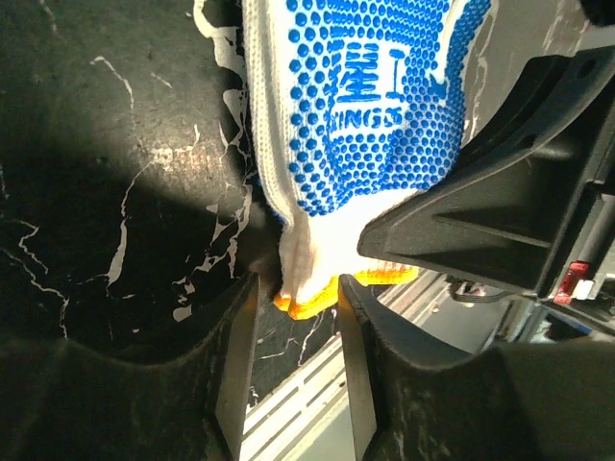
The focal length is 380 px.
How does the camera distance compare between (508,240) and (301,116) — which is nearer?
(301,116)

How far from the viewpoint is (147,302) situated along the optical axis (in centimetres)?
11.9

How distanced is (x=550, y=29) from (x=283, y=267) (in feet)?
0.97

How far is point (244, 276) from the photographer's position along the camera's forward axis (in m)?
0.14

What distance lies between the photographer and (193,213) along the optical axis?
0.386 feet

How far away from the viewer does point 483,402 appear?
3.8cm

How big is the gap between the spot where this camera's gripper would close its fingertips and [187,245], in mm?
48

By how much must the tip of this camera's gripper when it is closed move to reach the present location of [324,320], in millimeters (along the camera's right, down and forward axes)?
(14, 31, 65)

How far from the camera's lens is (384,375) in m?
0.07

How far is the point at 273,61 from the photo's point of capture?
0.331 ft

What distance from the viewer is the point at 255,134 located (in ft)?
0.37

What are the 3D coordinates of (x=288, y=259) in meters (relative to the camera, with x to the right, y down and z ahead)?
(-0.005, 0.010, 0.151)

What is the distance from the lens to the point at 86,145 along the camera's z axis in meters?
0.09

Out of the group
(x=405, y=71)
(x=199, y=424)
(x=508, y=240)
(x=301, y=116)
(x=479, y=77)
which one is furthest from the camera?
(x=479, y=77)

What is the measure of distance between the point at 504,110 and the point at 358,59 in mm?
93

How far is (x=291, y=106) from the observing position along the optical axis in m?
0.11

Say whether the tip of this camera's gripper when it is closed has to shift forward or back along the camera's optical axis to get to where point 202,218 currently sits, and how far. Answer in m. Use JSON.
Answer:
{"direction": "back", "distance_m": 0.029}

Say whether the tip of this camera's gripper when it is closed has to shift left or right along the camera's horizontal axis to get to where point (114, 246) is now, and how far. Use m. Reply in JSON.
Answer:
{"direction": "left", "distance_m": 0.050}

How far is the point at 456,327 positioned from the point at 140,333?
1.558 feet

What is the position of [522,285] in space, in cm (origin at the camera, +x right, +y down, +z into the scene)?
(9.7, 2.3, 16.3)

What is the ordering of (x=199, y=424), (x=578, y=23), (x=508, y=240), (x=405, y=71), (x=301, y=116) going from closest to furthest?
(x=199, y=424) < (x=301, y=116) < (x=405, y=71) < (x=508, y=240) < (x=578, y=23)

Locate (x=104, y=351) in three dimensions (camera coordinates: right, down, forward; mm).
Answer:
(-60, 36, 115)

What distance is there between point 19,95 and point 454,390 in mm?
93

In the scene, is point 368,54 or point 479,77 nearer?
point 368,54

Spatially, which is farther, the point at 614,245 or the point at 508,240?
the point at 508,240

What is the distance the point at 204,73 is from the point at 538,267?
15.2cm

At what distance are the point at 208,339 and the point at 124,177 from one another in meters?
0.05
